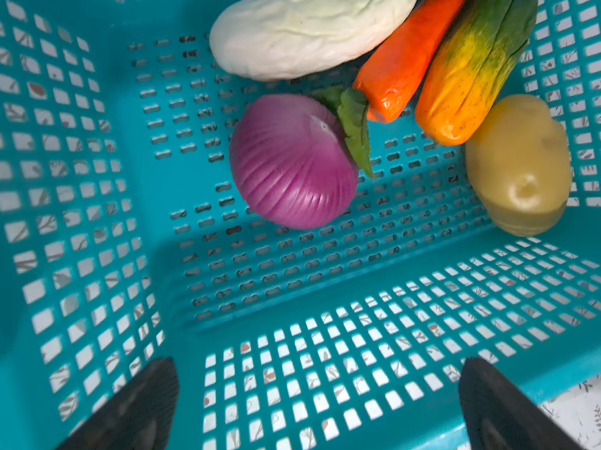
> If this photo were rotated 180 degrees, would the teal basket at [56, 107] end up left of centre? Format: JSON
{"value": "no"}
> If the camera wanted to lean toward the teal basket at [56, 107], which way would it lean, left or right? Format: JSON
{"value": "left"}
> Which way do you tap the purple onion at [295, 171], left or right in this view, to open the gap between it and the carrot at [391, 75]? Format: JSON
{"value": "left"}
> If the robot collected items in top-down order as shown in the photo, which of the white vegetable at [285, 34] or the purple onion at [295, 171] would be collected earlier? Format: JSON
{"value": "the white vegetable"}
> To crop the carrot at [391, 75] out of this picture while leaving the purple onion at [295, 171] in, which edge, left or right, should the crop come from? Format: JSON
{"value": "right"}
